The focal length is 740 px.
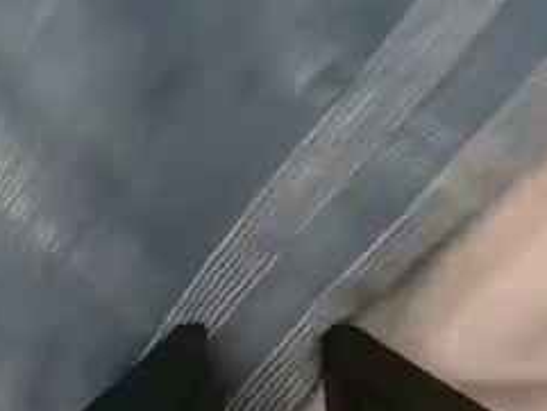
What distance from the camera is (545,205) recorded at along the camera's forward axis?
116mm

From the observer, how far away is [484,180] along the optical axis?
0.375 ft

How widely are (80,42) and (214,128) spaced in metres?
0.032

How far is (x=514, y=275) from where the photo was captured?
4.63 inches

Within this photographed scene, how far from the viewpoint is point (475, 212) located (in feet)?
0.377

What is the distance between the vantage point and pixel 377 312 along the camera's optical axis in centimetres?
11.7

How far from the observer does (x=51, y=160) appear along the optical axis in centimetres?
13.4

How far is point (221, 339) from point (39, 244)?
0.041 m

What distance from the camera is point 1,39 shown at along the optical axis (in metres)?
0.138

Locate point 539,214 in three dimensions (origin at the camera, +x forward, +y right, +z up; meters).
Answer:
(0.116, 0.039, -0.002)

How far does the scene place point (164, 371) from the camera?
8.6 cm

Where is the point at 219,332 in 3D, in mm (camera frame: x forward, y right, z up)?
(119, -9, -21)

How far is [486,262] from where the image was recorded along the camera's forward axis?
11.7cm

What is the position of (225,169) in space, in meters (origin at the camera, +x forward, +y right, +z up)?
(0.123, -0.008, 0.006)
